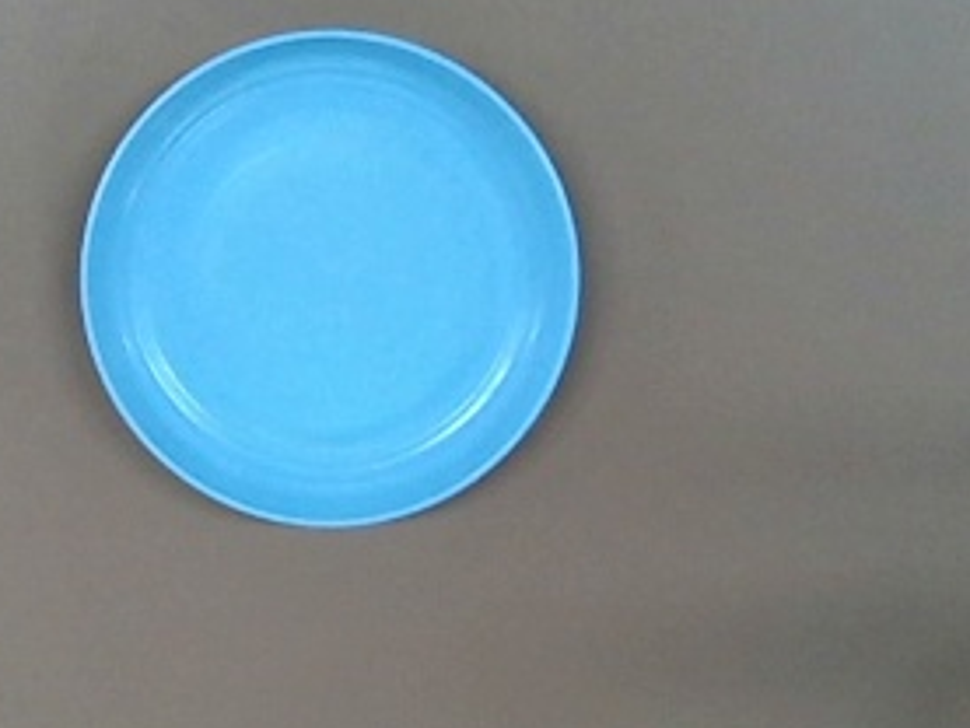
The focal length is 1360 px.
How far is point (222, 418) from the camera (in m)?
0.572
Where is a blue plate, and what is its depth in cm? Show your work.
Pixel: (334, 246)
Opposite edges: (82, 280), (576, 280)
Apparent size = 576 - 82 = 494 px
Real size ≈ 20.0 cm
Depth = focal length * real size / apparent size = 1360 * 20.0 / 494 = 55.1 cm
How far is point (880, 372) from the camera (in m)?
0.568
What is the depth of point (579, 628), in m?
0.599
